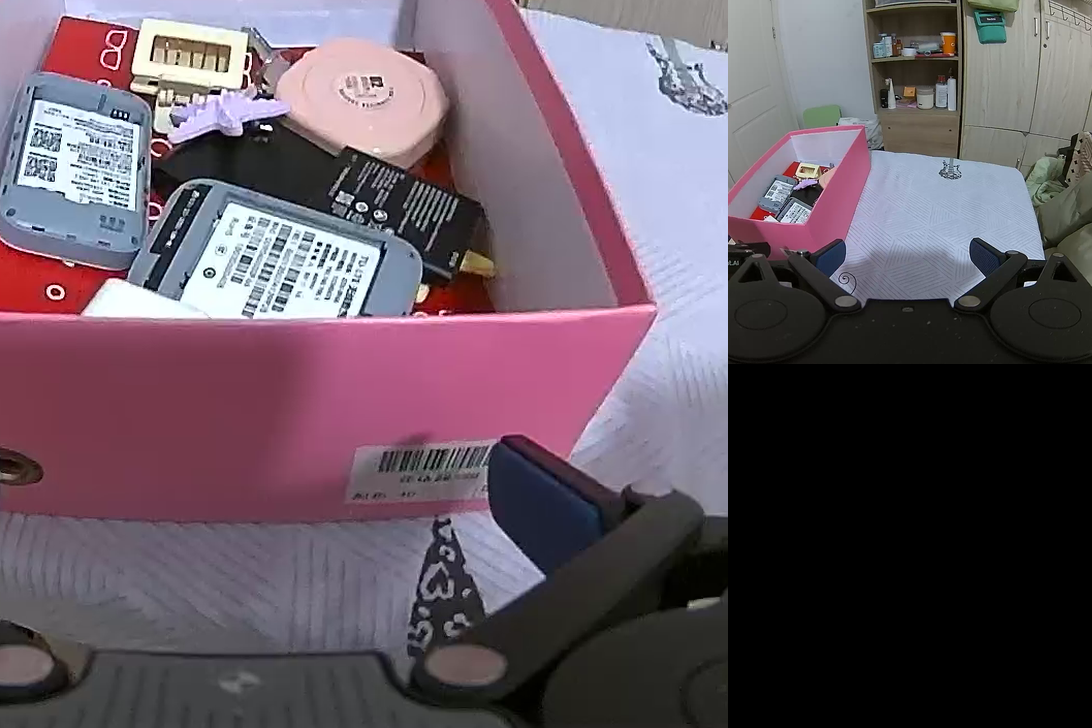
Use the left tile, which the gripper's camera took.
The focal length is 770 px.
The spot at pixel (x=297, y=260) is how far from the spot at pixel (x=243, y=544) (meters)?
About 0.102 meters.
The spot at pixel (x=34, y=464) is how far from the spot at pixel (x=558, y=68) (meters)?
About 0.380 meters.
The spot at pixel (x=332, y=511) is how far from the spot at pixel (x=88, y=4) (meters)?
About 0.311 meters.
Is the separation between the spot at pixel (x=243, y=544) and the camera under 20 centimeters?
No.
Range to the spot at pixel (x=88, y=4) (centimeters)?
About 37.9 centimeters.
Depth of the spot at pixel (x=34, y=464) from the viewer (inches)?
About 8.5 inches.
